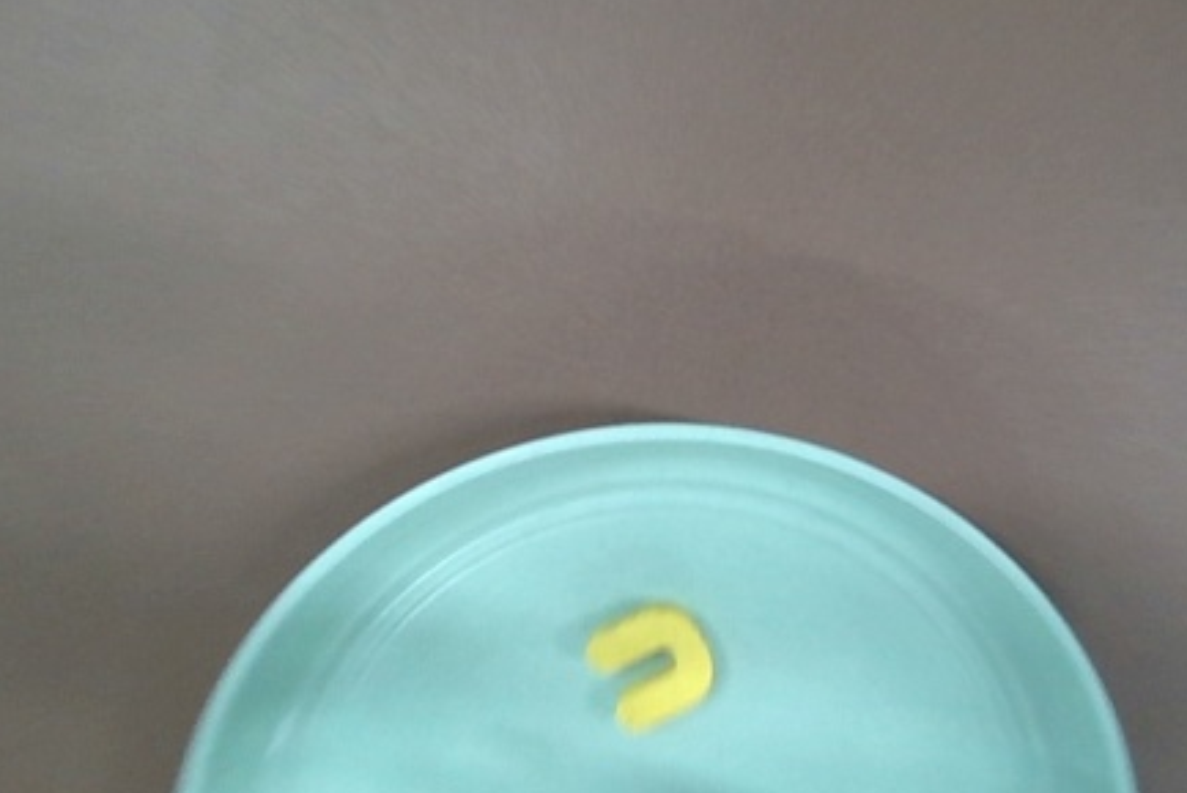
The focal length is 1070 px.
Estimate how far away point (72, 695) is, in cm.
23.4
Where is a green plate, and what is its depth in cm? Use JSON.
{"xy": [906, 695], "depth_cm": 23.7}
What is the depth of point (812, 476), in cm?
21.7
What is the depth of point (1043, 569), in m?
0.241
